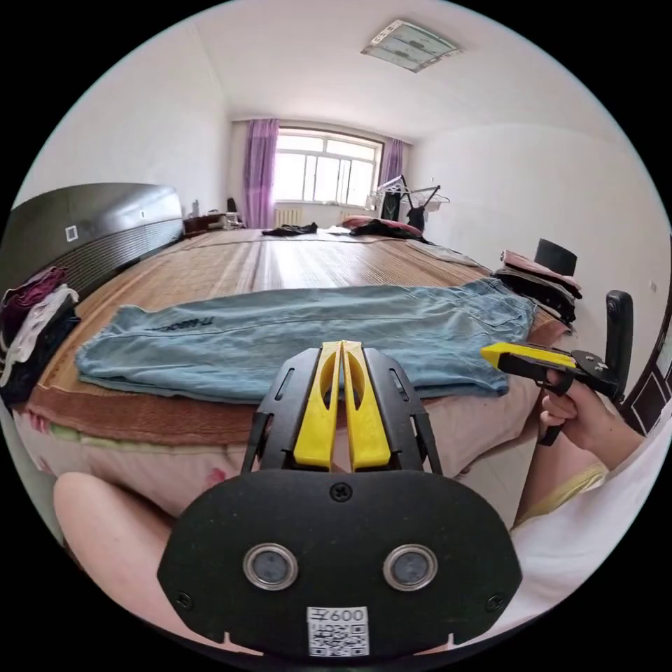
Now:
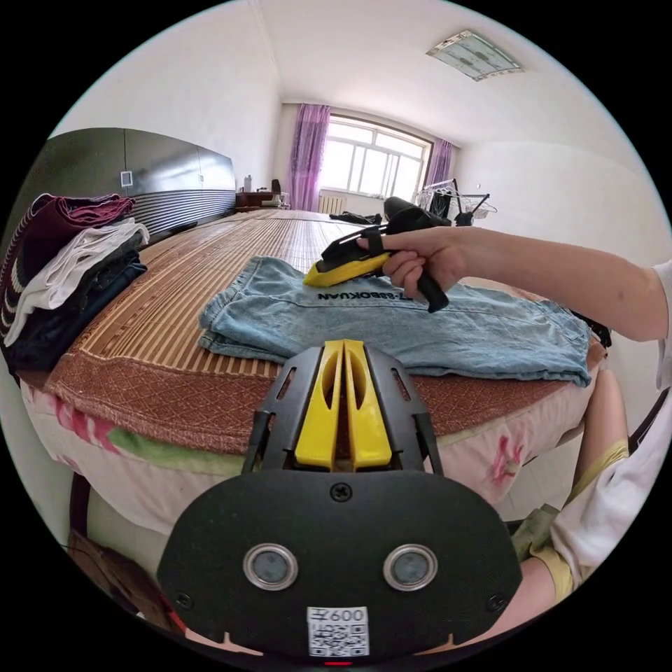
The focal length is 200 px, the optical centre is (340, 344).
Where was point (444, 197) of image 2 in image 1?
[394, 195]
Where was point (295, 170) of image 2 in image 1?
[248, 187]
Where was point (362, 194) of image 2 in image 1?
[317, 203]
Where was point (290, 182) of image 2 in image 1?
[244, 199]
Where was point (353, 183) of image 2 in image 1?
[307, 192]
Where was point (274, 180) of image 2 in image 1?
[229, 199]
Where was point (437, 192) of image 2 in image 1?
[387, 191]
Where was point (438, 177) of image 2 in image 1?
[391, 176]
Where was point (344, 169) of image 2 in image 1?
[297, 179]
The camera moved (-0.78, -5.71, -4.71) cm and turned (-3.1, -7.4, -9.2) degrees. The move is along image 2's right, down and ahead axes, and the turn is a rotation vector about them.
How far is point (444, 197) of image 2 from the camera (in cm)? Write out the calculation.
In image 1: (394, 195)
Lens distortion: too large to triangulate
Depth by eye ≈ 326.9 cm
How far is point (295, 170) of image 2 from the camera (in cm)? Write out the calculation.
In image 1: (248, 187)
Lens distortion: too large to triangulate
Depth by eye ≈ 373.5 cm
